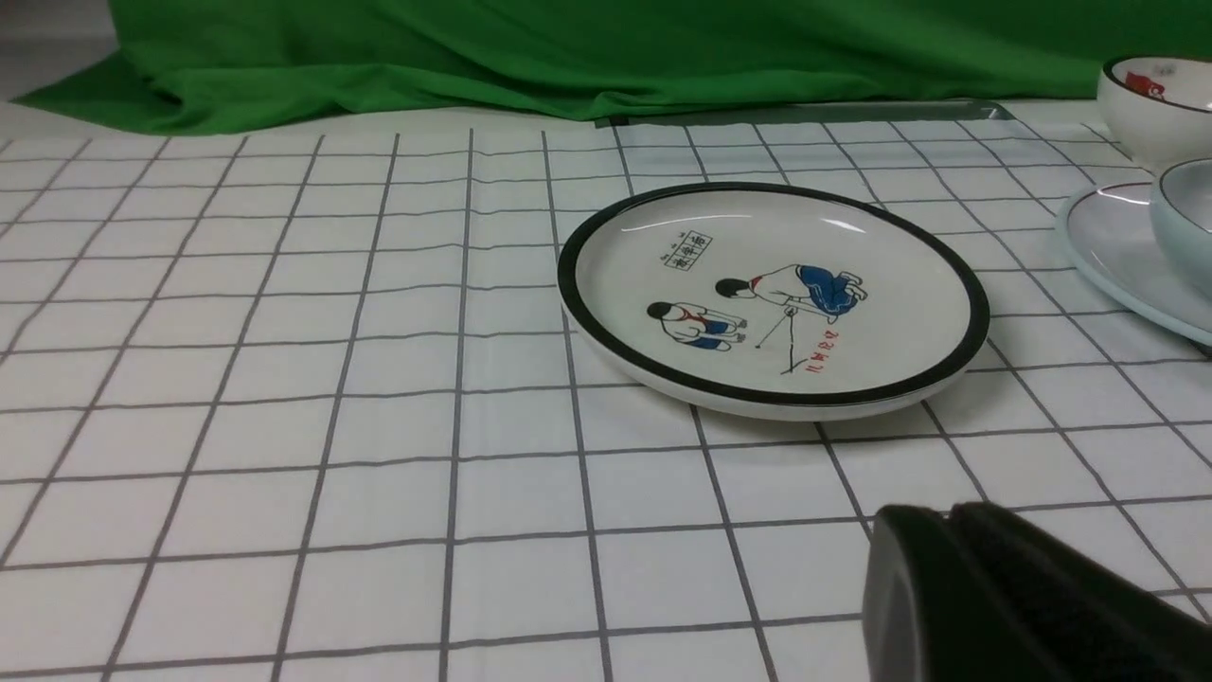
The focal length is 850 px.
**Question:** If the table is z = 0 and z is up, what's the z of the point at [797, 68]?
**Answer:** About 23 mm.

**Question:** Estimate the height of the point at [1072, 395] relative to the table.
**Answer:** About 0 mm.

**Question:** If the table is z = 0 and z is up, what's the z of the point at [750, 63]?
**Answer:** About 25 mm.

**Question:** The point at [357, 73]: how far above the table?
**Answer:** About 22 mm.

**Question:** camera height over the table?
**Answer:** About 221 mm.

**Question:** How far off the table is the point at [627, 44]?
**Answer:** About 38 mm.

